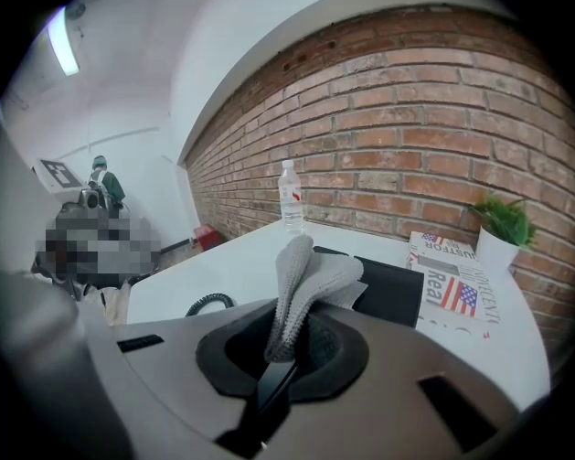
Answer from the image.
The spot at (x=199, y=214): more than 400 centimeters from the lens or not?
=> no
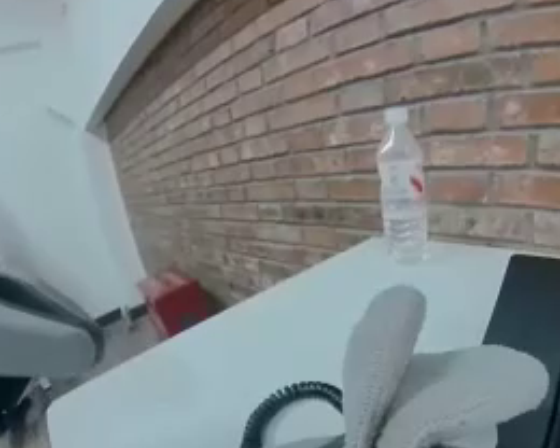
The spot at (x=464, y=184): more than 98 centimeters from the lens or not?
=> no
